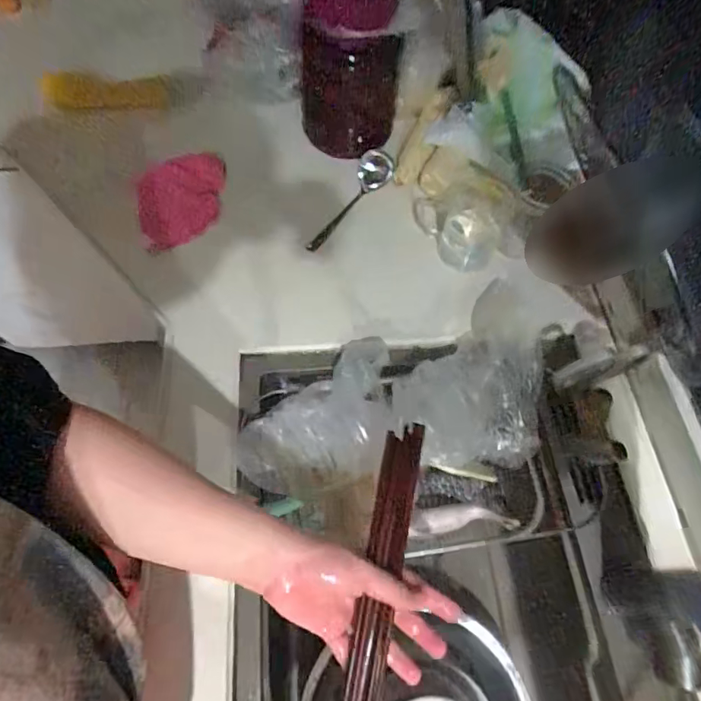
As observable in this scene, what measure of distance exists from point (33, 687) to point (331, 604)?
20.8 cm

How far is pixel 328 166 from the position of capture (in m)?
0.731

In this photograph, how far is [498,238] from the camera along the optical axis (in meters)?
0.634

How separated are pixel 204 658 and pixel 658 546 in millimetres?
505

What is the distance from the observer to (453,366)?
1.790 ft

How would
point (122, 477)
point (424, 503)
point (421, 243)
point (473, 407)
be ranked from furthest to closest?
1. point (421, 243)
2. point (424, 503)
3. point (473, 407)
4. point (122, 477)

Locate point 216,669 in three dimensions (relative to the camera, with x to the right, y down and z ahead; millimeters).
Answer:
(-132, 315, 467)

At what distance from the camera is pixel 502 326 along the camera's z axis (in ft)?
2.029

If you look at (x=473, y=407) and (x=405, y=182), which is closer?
(x=473, y=407)

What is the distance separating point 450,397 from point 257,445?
22.3cm

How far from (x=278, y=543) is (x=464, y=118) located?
658 millimetres

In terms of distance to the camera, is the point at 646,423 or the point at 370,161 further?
the point at 370,161

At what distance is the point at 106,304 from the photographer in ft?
3.490

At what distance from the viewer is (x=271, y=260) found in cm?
72.7

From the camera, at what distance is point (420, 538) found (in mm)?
546

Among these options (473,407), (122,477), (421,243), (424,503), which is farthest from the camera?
(421,243)

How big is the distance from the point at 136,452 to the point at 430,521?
1.133 feet

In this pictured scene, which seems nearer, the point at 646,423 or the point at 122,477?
the point at 122,477

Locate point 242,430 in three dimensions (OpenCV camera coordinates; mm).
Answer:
(-125, 93, 546)

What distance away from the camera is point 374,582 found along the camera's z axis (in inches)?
14.85

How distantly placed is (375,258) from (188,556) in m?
0.467

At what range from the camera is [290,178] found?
0.736 m

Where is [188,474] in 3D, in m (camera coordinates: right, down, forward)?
(-0.127, 0.097, 0.372)
